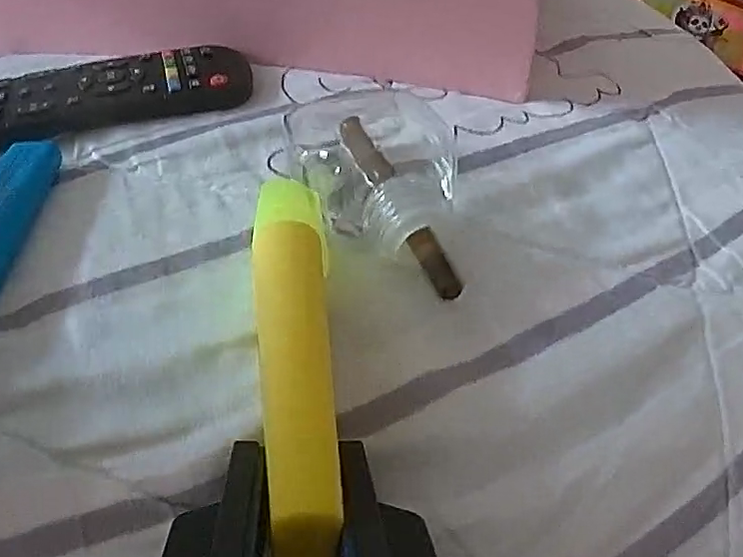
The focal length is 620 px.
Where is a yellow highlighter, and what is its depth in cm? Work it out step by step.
Location: (296, 343)
Opposite edges: (258, 375), (332, 370)
Size in the image = sqrt((332 - 258)^2 + (375 - 370)^2) = 74 px
Real size ≈ 1.3 cm
Distance from the camera = focal length * real size / size in the image = 620 * 1.3 / 74 = 10.9 cm
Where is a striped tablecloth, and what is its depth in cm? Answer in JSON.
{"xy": [605, 323], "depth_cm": 14.3}
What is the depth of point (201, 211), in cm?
17.9
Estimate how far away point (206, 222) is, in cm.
17.6
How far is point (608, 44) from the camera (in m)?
0.257
